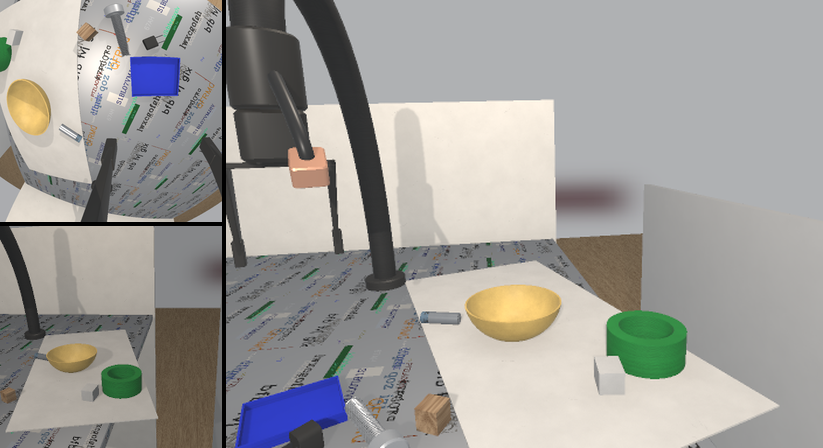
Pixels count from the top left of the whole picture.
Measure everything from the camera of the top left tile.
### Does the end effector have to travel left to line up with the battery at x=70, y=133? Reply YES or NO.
YES

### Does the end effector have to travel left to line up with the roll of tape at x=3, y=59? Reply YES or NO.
YES

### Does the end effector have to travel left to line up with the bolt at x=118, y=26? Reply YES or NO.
YES

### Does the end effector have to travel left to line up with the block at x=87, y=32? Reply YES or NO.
YES

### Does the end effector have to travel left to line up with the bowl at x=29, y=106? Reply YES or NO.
YES

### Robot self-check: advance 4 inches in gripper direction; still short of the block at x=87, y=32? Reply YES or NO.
YES

